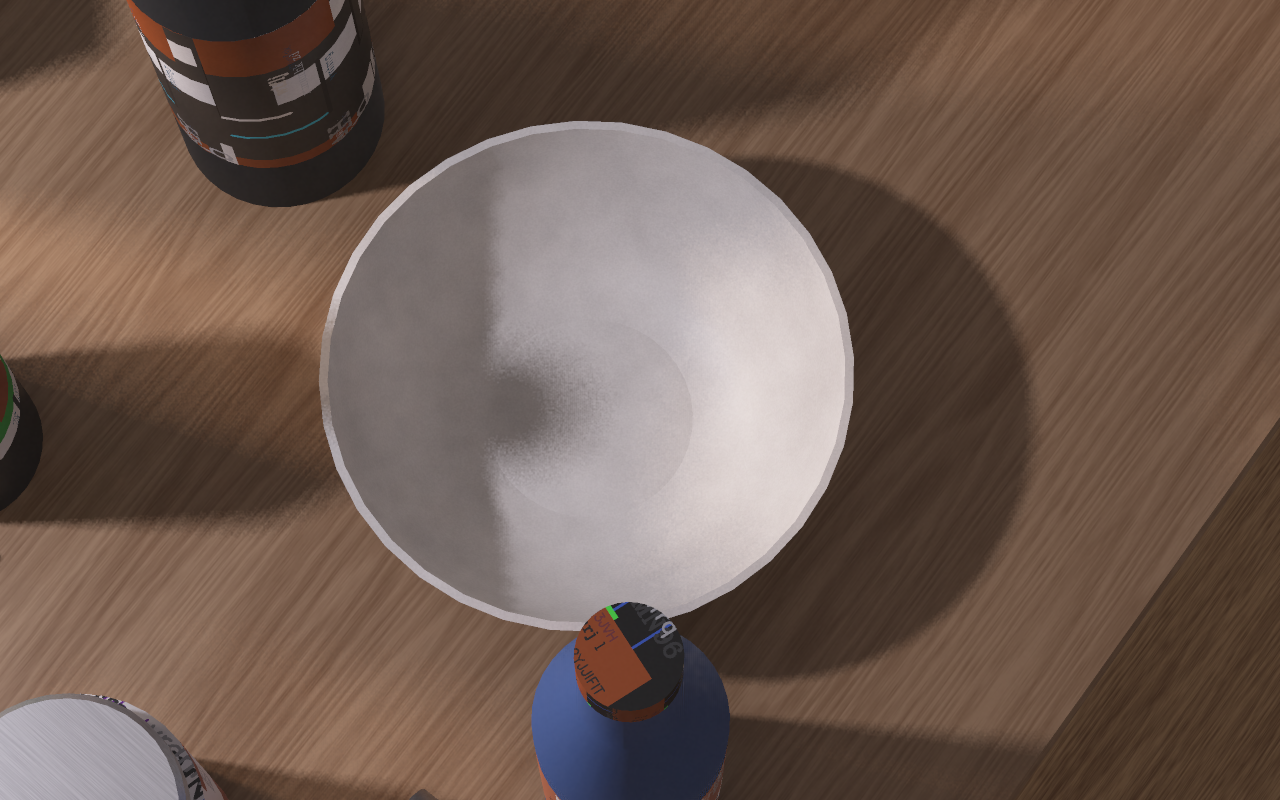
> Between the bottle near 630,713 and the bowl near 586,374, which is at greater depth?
The bowl.
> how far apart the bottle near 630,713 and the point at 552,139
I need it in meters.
0.291 m.
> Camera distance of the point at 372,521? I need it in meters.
0.964 m.
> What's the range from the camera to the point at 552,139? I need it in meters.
1.008 m.
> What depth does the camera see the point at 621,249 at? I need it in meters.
1.041 m.
